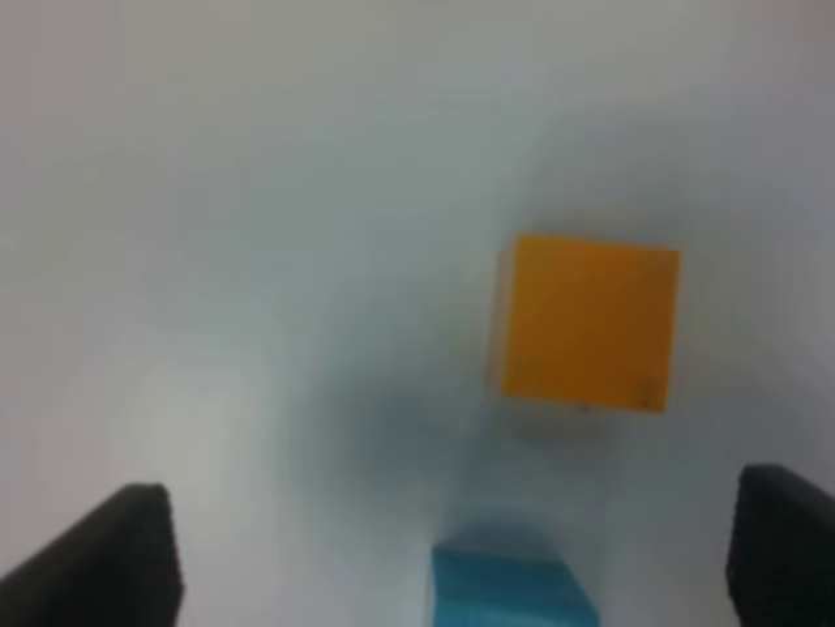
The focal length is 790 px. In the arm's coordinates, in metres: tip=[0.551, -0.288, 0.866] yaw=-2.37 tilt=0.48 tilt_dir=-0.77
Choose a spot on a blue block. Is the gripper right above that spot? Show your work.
Blue block: pixel (483, 591)
Spot straight below the gripper: (423, 452)
Offset right in the picture ≈ 0.014 m
Offset up in the picture ≈ -0.030 m
Picture right, in the arm's axes = (cos(yaw), sin(yaw)) = (cos(-2.37), sin(-2.37)) = (-0.717, -0.697)
Picture up, in the arm's axes = (-sin(yaw), cos(yaw)) = (0.697, -0.717)
Move = offset right × picture right + offset up × picture up = 0.014 × (-0.717, -0.697) + (-0.030) × (0.697, -0.717) = (-0.031, 0.012) m
Target = tip + move = (0.551, -0.288) + (-0.031, 0.012) = (0.520, -0.276) m
Length of the move = √((-0.031)² + 0.012²) = 0.033 m
Lined up (within 0.02 m)? 0.033 ≥ 0.02, so no
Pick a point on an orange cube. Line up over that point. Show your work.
Orange cube: pixel (583, 314)
Spot straight below the gripper: (423, 452)
Offset right in the picture ≈ 0.036 m
Offset up in the picture ≈ 0.035 m
Picture right, in the arm's axes = (cos(yaw), sin(yaw)) = (cos(-2.37), sin(-2.37)) = (-0.717, -0.697)
Picture up, in the arm's axes = (-sin(yaw), cos(yaw)) = (0.697, -0.717)
Move = offset right × picture right + offset up × picture up = 0.036 × (-0.717, -0.697) + 0.035 × (0.697, -0.717) = (-0.001, -0.050) m
Target = tip + move = (0.551, -0.288) + (-0.001, -0.050) = (0.550, -0.338) m
Length of the move = √((-0.001)² + (-0.050)²) = 0.050 m
Lined up before moving (within 0.02 m)? 0.050 ≥ 0.02, so no
